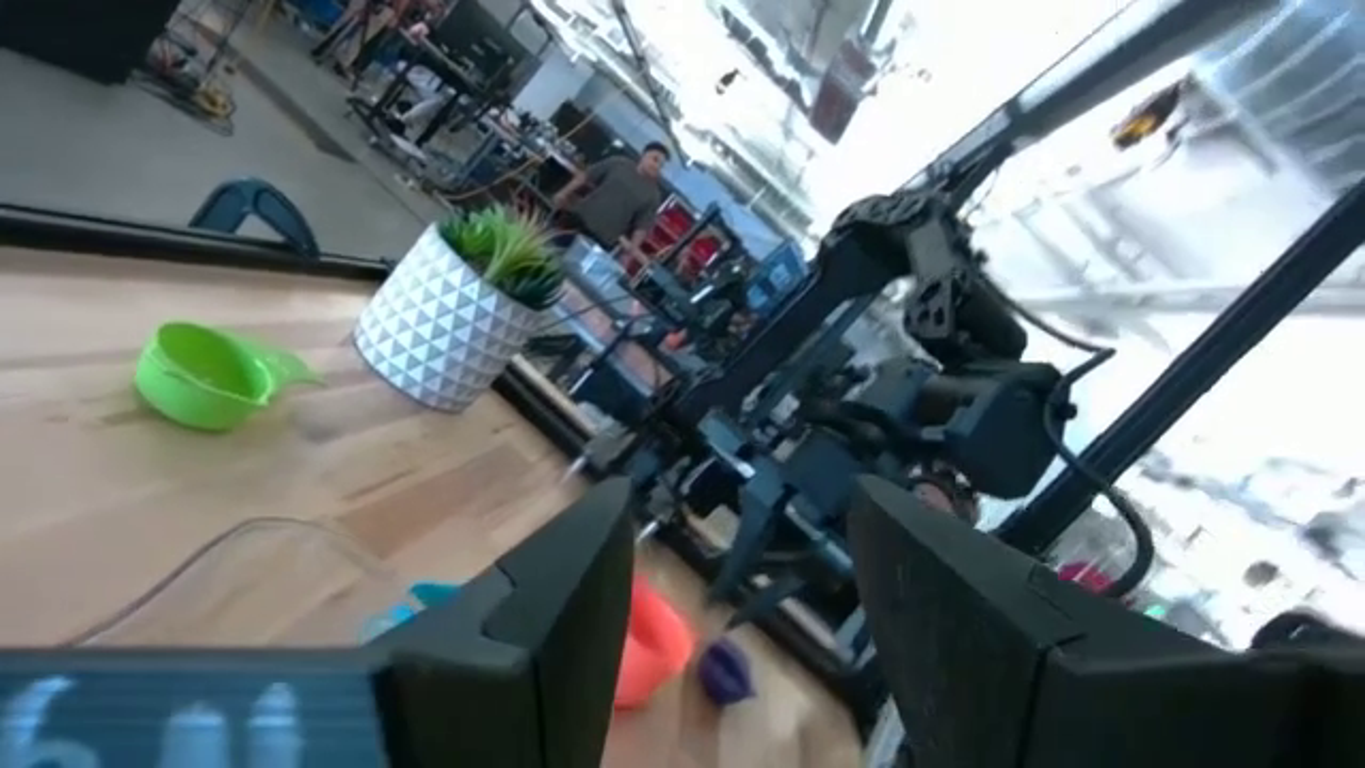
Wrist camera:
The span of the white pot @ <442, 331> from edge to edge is 0.127 m.
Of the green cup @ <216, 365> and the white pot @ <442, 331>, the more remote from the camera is the white pot.
